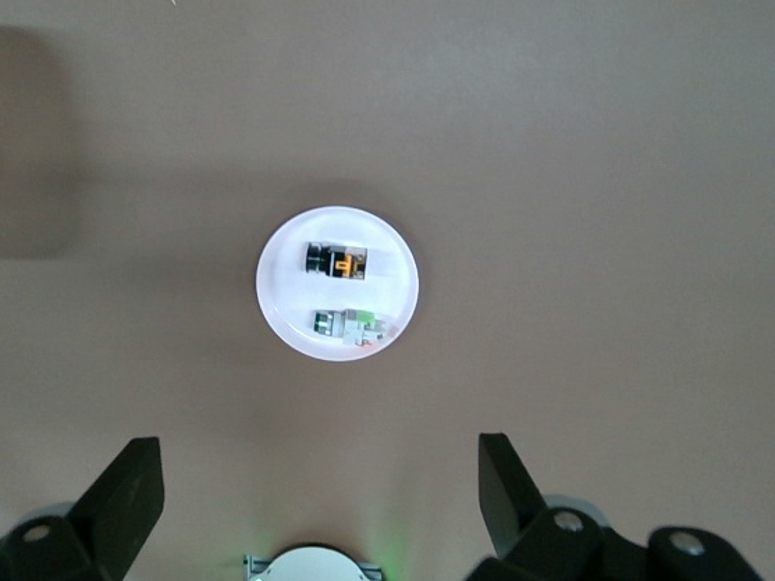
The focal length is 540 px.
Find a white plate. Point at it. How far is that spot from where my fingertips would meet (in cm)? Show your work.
Where the fingertips would meet: pixel (319, 445), depth: about 16.4 cm
White plate: pixel (291, 292), depth: about 63.0 cm
Forward = object depth - fingertip depth = 63.0 - 16.4 = 46.6 cm
Right of the fingertips: about -6.4 cm
Down from the fingertips: about -1.0 cm
Distance = sqrt(forward^2 + right^2 + down^2) = sqrt(46.6^2 + (-6.4)^2 + (-1.0)^2) = 47.0 cm
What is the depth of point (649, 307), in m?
0.627
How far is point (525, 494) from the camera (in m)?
0.116
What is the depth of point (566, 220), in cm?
60.3
